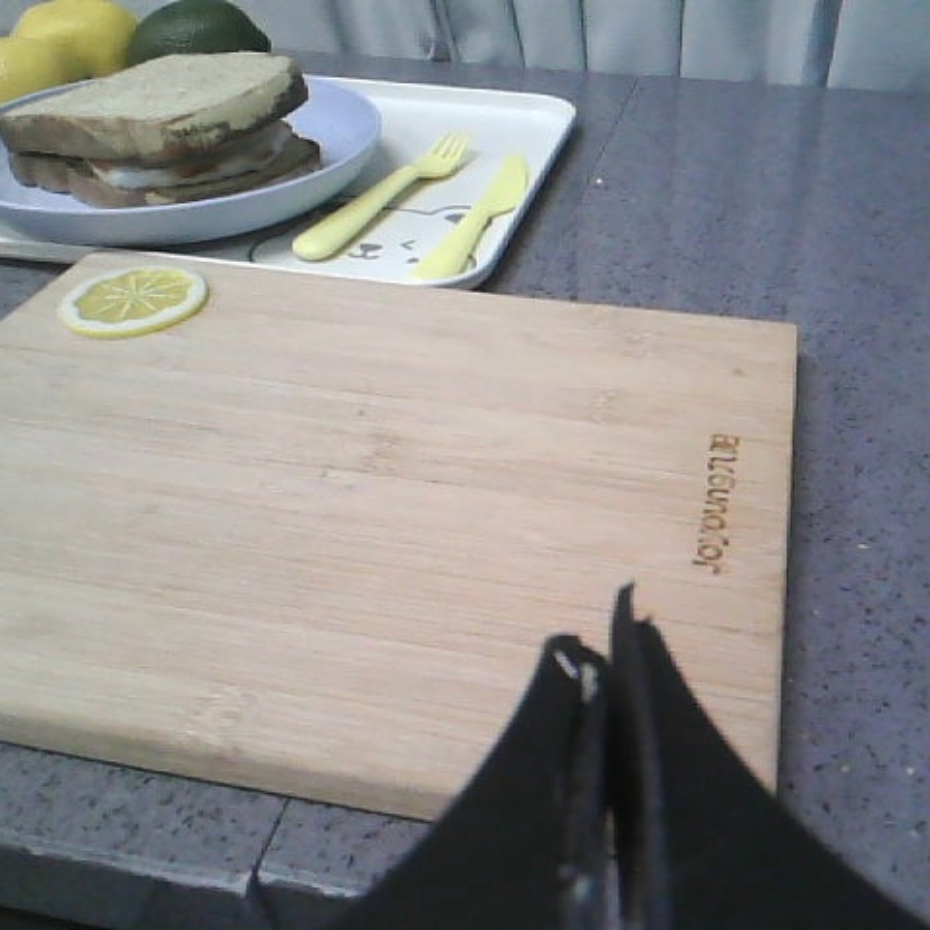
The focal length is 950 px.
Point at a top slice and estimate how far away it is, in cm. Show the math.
Location: (169, 107)
Opposite edges: (13, 150), (299, 72)
Size in pixels = sqrt((299 - 13)^2 + (150 - 72)^2) = 296 px
Real size: about 15.0 cm
Distance from the camera = focal length * real size / size in pixels = 950 * 15.0 / 296 = 48.1 cm
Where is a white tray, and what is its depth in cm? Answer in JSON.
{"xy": [504, 121], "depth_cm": 63.0}
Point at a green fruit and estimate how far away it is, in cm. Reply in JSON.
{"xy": [216, 30], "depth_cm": 60.4}
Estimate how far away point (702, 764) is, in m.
0.08
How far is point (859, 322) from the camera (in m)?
0.44
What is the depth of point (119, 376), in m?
0.38
